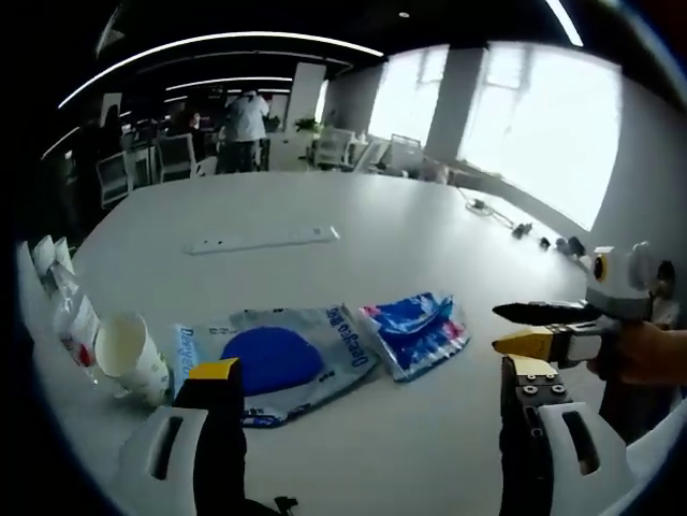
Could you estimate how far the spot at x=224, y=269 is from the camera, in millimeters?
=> Estimated at 313 mm.
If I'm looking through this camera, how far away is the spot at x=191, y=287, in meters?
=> Close to 0.263 m.
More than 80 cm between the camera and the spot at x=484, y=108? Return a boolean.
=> true
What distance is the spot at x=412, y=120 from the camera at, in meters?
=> It's roughly 2.939 m from the lens.
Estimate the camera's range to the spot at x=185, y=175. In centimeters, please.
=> I'd say 154.6 cm.
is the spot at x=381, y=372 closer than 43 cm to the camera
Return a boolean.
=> true
